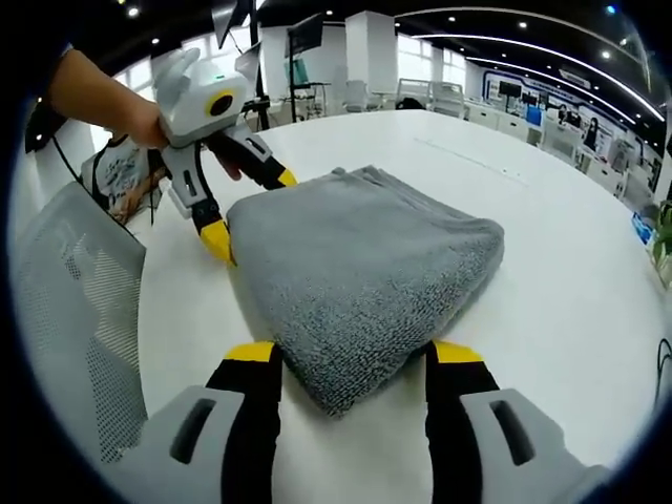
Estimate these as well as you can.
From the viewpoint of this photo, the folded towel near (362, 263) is 14.0 cm away.
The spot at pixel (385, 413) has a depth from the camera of 9.8 cm.
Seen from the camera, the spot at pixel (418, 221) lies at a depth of 17.3 cm.
